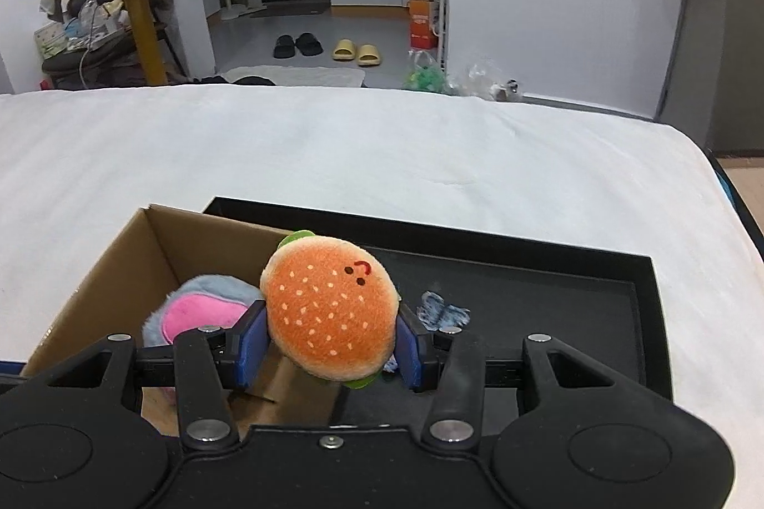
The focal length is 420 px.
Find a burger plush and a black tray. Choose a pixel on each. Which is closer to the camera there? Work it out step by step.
Burger plush: at (333, 302), depth ≈ 11.7 cm
Black tray: at (592, 300), depth ≈ 29.6 cm
Comparison: 11.7 < 29.6
Closer: burger plush
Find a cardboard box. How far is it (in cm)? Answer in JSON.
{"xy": [167, 247], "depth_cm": 30.2}
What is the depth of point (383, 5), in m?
2.498
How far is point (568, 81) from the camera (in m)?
1.355
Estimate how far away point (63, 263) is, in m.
0.398
